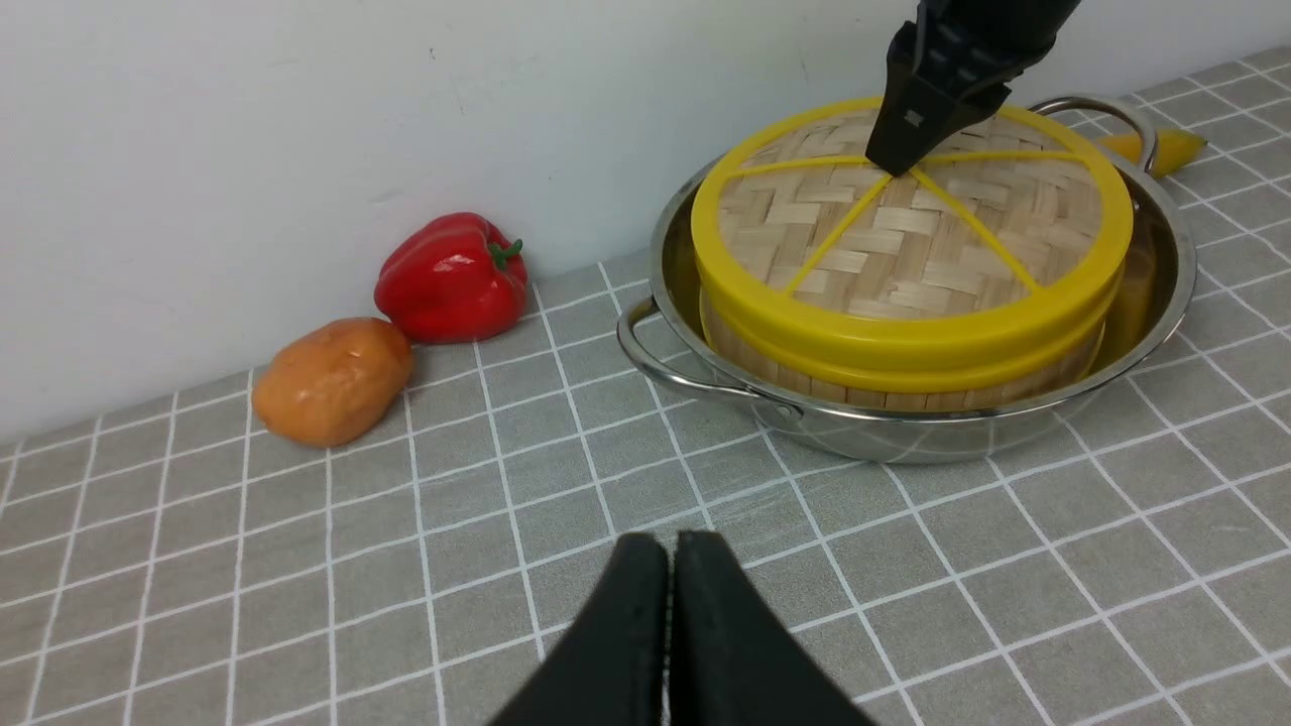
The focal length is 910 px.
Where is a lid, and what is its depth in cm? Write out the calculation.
Pixel: (939, 268)
Edge pixels: (695, 242), (1129, 239)
Span in the image = √((1129 − 695)² + (242 − 239)²) = 434 px
Real span ≈ 20.3 cm
Distance from the camera = focal length × real span ÷ span in the image = 910 × 20.3 ÷ 434 = 42.6 cm
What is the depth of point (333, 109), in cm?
50.9
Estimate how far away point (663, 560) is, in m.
0.106
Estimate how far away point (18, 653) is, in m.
0.449
